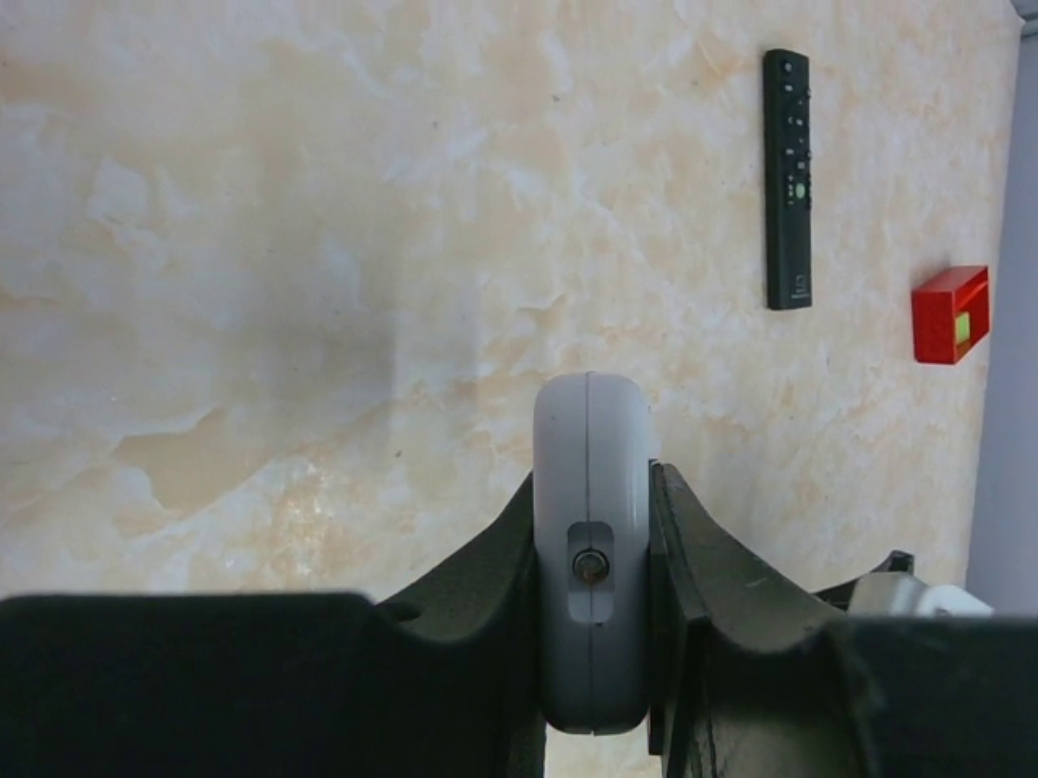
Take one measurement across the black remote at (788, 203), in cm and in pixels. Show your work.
Real size ~ 15.1 cm
Endpoints: (785, 50), (791, 308)
Size in the image = sqrt((791 - 785)**2 + (308 - 50)**2) = 258 px
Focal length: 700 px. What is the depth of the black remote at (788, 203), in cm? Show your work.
Depth = focal length * real size / size in the image = 700 * 15.1 / 258 = 41.0 cm
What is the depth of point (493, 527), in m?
0.114
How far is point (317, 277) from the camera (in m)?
0.235
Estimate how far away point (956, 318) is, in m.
0.582
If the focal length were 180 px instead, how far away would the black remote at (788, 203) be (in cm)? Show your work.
Depth = focal length * real size / size in the image = 180 * 15.1 / 258 = 10.5 cm
